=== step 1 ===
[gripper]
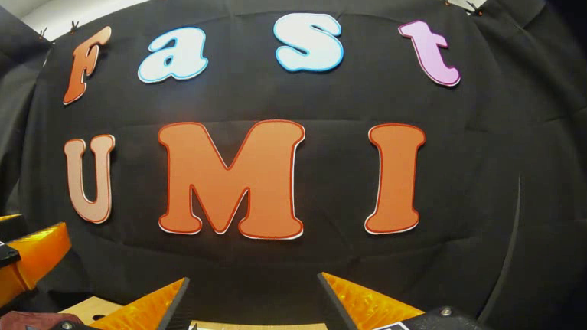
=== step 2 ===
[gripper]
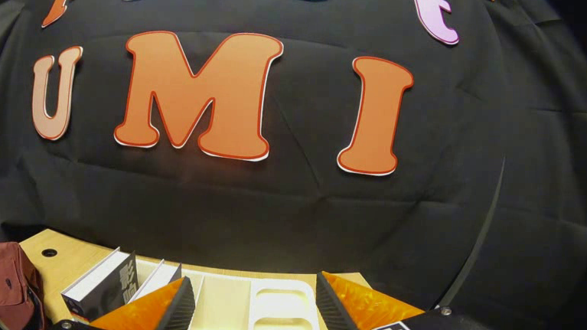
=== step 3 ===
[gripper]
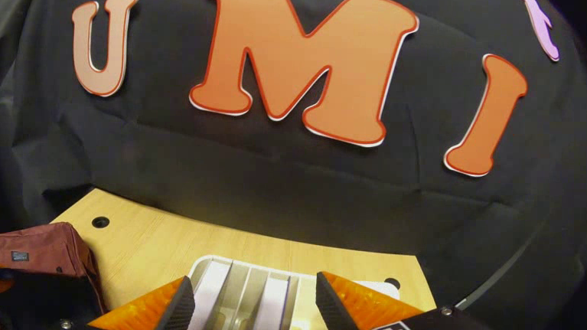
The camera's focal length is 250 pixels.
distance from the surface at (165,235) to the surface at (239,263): 34.6 centimeters
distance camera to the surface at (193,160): 48.7 centimeters
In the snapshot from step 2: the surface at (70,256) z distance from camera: 43.4 centimeters
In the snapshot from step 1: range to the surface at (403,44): 56.7 centimeters
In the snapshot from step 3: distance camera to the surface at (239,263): 32.9 centimeters
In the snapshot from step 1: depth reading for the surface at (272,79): 54.7 centimeters
